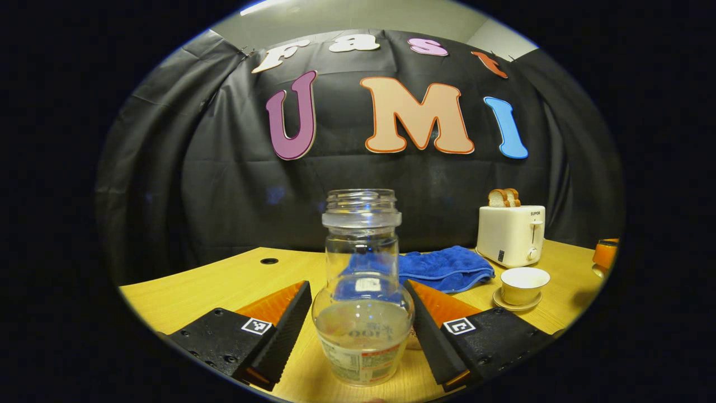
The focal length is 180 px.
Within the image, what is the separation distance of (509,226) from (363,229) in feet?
1.349

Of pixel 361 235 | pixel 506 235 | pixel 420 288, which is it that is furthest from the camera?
pixel 506 235

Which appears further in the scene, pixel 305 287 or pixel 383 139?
pixel 383 139

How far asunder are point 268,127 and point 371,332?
2.411ft

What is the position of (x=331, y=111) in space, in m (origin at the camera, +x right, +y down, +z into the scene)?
(-0.086, -0.355, 0.520)

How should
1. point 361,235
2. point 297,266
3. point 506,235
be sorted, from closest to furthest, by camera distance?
1. point 361,235
2. point 506,235
3. point 297,266

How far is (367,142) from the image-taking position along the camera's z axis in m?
0.516

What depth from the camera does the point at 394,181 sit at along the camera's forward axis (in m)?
0.531

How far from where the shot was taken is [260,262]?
466 millimetres

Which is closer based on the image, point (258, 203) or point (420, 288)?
point (420, 288)

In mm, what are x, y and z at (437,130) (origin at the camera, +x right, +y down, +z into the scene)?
(255, -273, 487)

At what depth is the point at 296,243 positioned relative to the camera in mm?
600

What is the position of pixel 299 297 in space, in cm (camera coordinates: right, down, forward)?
(-4.2, 7.6, 10.9)

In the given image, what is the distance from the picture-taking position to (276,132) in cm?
55.8

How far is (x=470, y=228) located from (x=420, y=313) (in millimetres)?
548

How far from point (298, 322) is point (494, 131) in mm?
774

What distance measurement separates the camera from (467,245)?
1.702 feet

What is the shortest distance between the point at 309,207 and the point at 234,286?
1.211 feet

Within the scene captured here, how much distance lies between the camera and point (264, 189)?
1.907ft

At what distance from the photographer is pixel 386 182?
535 mm

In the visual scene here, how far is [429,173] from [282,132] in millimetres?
528

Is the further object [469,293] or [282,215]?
[282,215]

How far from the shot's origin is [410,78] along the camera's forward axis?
0.487 metres
